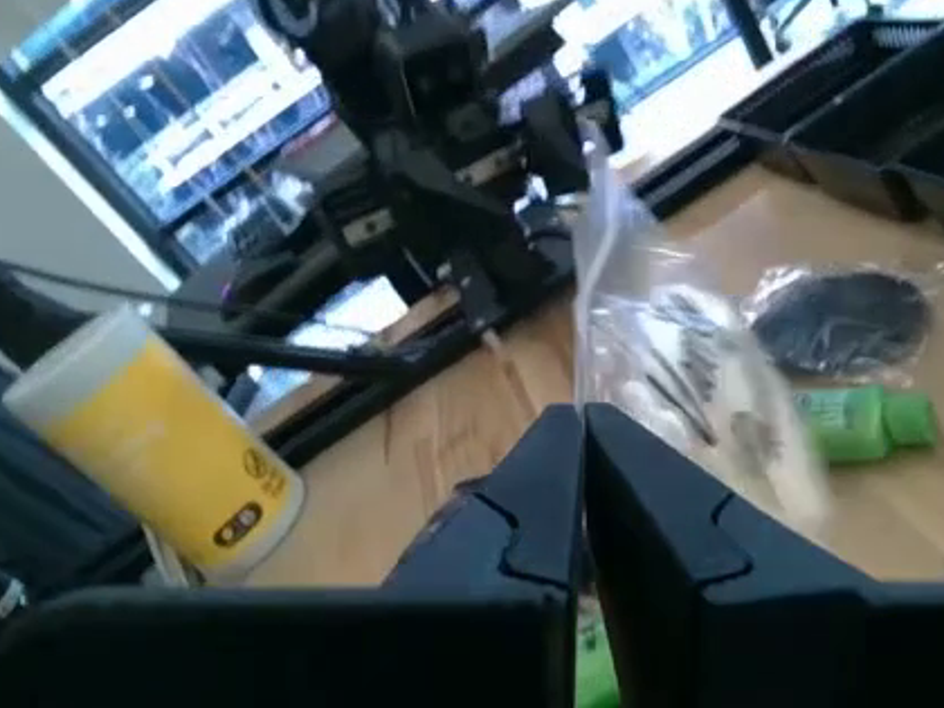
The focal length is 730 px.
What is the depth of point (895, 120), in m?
0.531
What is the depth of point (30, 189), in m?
2.993
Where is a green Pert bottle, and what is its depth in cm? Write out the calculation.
Position in the image: (868, 419)
Endpoints: (864, 388), (870, 460)
Size in the image = sqrt((870 - 864)**2 + (460 - 388)**2) = 72 px
Physical size ~ 3.3 cm
Depth = focal length * physical size / size in the image = 730 * 3.3 / 72 = 33.5 cm
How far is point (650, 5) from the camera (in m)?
3.376
